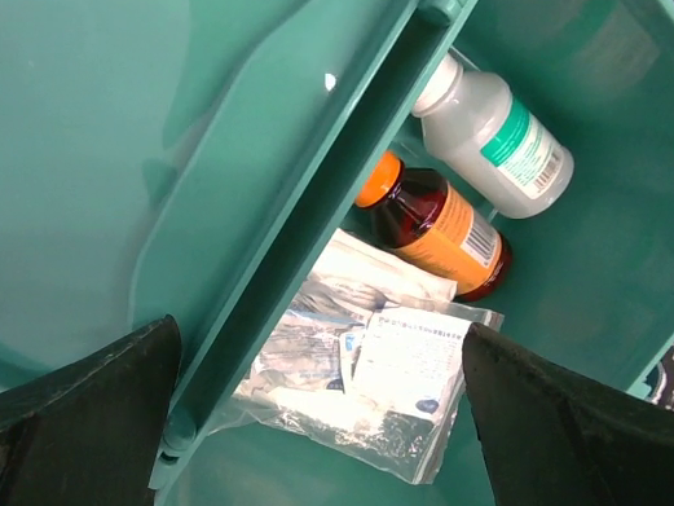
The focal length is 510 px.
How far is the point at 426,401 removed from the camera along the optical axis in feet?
0.753

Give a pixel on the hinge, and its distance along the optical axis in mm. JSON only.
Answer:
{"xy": [441, 5], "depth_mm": 112}

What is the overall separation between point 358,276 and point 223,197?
98 mm

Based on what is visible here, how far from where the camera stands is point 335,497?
22.0cm

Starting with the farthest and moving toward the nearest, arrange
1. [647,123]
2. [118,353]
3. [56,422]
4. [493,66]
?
1. [493,66]
2. [647,123]
3. [118,353]
4. [56,422]

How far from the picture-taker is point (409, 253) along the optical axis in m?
0.241

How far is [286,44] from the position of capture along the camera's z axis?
0.125 metres

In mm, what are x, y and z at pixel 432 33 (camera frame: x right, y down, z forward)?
(23, -52, 121)

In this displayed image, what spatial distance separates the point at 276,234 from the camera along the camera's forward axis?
0.126 metres

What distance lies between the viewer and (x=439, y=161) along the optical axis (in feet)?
0.835

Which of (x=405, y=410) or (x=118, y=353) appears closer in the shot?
(x=118, y=353)

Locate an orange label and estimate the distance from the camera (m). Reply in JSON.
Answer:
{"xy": [437, 224], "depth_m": 0.234}

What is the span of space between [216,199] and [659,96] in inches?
6.39

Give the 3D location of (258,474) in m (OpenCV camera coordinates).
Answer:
(-0.033, 0.092, 0.208)

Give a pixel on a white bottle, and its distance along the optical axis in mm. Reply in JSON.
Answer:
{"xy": [496, 137], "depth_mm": 226}

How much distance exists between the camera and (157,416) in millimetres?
125

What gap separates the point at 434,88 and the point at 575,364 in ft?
0.441

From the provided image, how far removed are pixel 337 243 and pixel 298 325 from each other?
41mm

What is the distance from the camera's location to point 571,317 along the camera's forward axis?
0.753 ft

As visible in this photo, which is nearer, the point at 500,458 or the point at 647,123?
the point at 500,458
